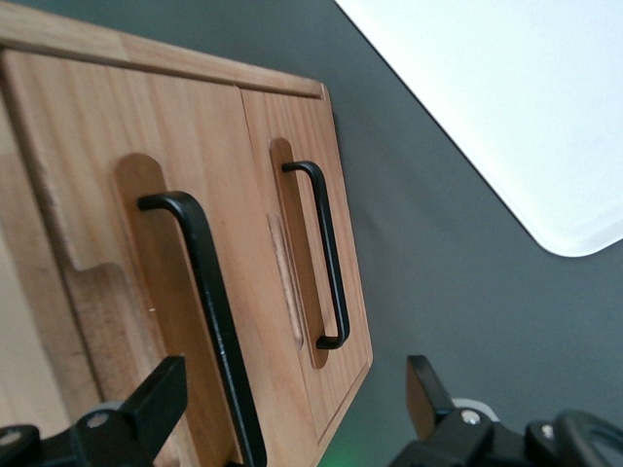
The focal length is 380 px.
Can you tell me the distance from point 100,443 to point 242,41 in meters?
0.45

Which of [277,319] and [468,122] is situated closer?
[277,319]

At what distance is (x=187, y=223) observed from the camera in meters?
0.17

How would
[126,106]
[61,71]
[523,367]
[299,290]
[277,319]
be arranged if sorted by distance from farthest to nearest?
[523,367], [299,290], [277,319], [126,106], [61,71]

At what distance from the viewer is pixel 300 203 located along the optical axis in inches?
13.28

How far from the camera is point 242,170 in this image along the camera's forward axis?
0.27 m

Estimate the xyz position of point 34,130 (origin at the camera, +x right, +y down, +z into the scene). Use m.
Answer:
(-0.113, -0.041, 0.149)

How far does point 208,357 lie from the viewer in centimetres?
21.7

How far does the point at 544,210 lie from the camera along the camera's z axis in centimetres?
34.8

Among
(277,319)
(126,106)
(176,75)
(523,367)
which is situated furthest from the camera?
(523,367)

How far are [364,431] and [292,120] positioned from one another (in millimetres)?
425

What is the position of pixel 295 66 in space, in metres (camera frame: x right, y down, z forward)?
(-0.023, -0.188, 0.420)

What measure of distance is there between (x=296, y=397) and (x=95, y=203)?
21.9cm

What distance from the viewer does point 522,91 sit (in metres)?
0.33

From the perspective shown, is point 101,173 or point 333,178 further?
point 333,178

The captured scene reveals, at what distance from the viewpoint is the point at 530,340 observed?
15.25 inches

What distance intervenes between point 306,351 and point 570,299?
0.26 meters

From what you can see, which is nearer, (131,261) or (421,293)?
(131,261)

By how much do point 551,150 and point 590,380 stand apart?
0.23 metres

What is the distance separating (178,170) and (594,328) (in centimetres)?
39.7

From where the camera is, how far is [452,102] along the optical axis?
0.36 meters

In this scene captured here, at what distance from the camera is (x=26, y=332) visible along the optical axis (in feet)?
0.47

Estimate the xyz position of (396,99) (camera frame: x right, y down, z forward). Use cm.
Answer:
(8.3, -13.8, 38.3)
